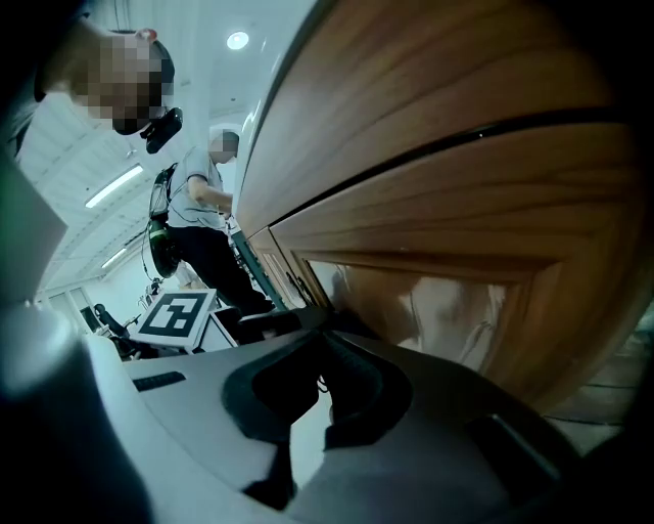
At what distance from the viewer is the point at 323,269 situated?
0.521 ft

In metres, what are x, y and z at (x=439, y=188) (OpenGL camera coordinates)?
(0.038, 0.022, -0.040)

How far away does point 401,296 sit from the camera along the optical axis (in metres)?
0.091

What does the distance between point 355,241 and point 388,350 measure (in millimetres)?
65

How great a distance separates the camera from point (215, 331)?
95mm

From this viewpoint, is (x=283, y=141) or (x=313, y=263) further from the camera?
(x=313, y=263)

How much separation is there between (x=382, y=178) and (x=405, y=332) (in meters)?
0.112

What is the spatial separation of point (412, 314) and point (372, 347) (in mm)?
36

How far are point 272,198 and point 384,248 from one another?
120 mm

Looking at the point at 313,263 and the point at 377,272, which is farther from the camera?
the point at 313,263

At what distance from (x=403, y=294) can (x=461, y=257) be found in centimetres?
4.8

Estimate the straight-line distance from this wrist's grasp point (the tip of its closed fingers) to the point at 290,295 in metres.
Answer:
0.295

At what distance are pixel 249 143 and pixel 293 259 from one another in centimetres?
13.6

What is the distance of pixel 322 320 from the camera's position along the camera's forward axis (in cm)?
16.1

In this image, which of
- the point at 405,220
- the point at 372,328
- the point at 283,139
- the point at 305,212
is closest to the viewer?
the point at 405,220

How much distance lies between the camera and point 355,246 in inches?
3.58

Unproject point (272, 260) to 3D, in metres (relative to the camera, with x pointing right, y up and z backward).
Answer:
(-0.117, -0.009, -0.345)

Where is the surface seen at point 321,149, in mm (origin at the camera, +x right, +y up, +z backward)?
(-1, 53, -68)

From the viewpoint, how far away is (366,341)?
88mm

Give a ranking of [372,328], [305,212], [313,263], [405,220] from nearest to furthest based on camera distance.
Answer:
[405,220], [305,212], [372,328], [313,263]

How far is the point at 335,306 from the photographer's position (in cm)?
19.2

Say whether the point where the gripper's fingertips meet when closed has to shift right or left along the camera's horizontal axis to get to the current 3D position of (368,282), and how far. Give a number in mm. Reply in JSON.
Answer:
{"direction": "right", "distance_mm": 40}

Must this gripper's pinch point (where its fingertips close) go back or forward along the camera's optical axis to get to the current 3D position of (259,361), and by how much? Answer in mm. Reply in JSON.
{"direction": "back", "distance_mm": 50}

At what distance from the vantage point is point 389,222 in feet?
0.209

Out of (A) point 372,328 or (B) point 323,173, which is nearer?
(B) point 323,173

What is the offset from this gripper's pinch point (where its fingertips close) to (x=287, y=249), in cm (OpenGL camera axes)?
(-3.7, 6.2, -8.3)

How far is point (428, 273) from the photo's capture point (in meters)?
0.065
